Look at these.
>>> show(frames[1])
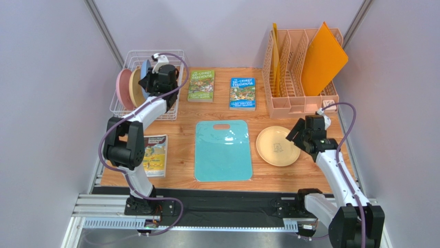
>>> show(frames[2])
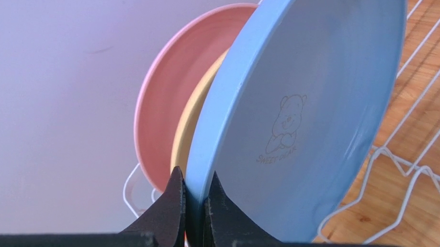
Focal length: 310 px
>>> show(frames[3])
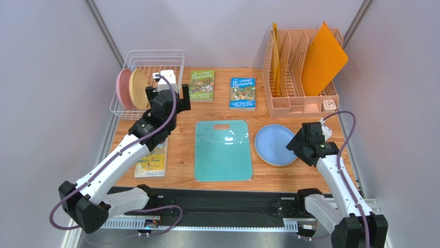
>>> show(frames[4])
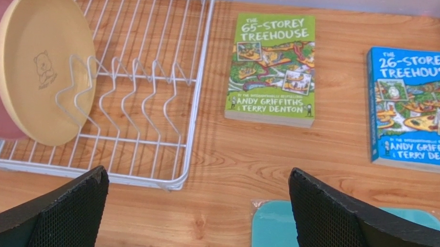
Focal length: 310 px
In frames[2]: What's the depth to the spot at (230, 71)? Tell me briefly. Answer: I'd estimate 0.105 m.
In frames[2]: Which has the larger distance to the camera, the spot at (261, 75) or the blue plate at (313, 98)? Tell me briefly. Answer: My answer is the blue plate at (313, 98).
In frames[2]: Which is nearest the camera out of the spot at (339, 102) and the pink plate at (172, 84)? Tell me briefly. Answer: It looks like the spot at (339, 102) is nearer.
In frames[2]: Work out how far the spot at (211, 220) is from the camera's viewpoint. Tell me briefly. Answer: Around 0.084 m.
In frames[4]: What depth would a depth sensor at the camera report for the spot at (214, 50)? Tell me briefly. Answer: It's about 0.545 m away.
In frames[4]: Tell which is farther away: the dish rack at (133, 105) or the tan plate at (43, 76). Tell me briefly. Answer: The dish rack is the farther one.
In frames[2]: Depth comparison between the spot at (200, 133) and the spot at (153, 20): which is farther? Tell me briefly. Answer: The spot at (153, 20) sits farther back.
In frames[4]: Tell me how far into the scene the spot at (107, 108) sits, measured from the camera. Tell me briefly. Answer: Its depth is about 0.487 m.
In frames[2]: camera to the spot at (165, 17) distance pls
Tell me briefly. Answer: 0.365 m.
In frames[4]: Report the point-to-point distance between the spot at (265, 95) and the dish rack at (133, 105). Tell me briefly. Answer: Just about 0.208 m.
